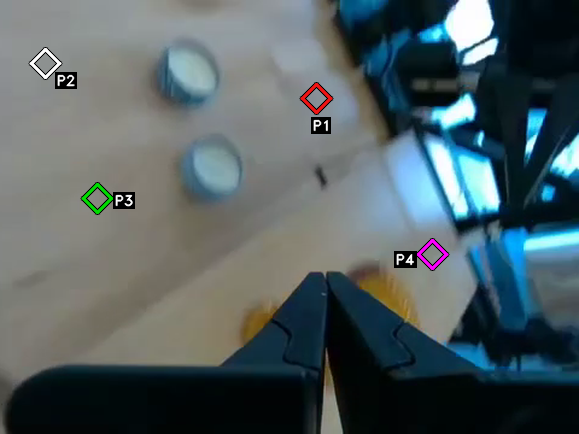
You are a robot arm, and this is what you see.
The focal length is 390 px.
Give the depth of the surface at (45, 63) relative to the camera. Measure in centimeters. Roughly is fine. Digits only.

33

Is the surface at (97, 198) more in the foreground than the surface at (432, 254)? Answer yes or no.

Yes.

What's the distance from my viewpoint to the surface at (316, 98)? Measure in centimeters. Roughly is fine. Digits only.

56

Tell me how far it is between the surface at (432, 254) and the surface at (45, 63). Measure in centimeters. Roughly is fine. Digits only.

40

